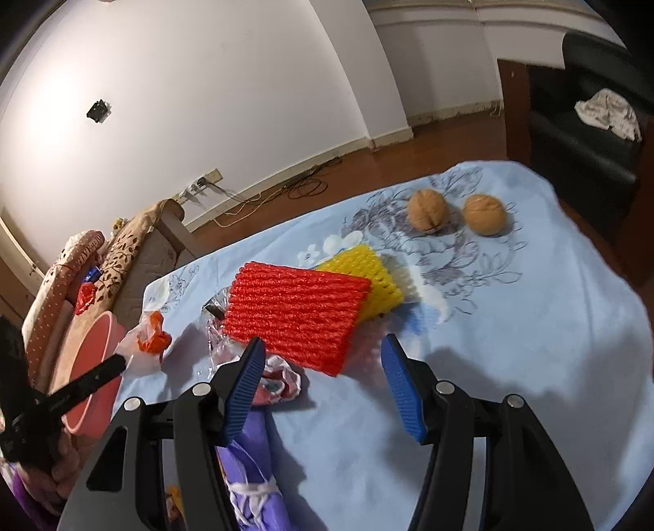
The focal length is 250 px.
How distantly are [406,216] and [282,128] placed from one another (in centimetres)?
148.6

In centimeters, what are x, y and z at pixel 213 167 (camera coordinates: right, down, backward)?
(-74.9, -74.2, -146.2)

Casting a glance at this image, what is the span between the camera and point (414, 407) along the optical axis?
7.1 cm

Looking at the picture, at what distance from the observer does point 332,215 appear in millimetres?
246

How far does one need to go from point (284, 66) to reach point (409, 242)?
1521 millimetres

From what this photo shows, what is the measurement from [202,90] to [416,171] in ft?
4.454

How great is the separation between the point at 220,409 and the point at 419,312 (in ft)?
0.448

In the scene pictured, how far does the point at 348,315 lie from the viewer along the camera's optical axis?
0.475ft

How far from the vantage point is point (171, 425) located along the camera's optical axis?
60 mm

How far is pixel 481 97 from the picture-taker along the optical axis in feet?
4.362

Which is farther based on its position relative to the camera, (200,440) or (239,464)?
(239,464)

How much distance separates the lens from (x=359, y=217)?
0.764 ft

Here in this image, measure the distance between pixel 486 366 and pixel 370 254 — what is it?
0.364 feet

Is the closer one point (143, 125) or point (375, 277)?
point (375, 277)

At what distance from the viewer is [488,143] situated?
113.0 centimetres

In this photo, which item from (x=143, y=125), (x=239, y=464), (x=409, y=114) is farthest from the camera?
(x=409, y=114)

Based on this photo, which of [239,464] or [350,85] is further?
[350,85]

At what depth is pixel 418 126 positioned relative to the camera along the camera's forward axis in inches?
59.56

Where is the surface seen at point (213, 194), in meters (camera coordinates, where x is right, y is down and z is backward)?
(-0.794, -0.589, -1.599)

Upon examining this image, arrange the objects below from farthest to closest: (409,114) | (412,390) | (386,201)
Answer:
(409,114) → (386,201) → (412,390)

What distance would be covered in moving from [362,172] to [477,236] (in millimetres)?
1284

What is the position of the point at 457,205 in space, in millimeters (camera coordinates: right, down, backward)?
(121, -66, -200)

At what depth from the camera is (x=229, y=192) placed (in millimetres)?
1614
